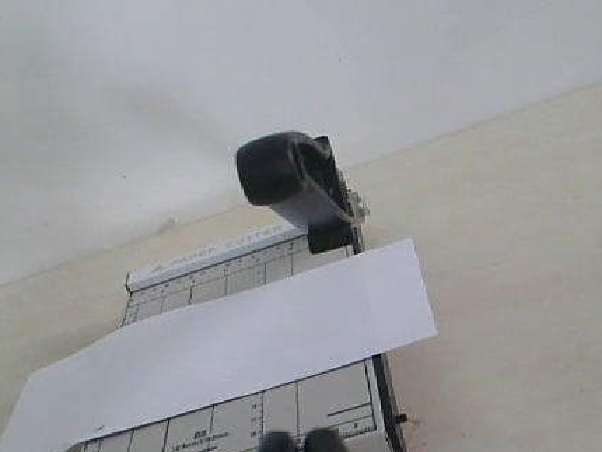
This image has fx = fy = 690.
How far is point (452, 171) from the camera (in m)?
0.568
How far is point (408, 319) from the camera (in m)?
0.380
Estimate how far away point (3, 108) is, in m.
0.585
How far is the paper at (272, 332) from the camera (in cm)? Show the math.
Real size ≈ 28.0 cm
Opposite edges: (7, 425), (421, 281)
Size in the image = √((421 - 7)² + (425 - 281)²) = 438 px
Distance = focal length × real size / size in the image = 690 × 28.0 / 438 = 44.1 cm
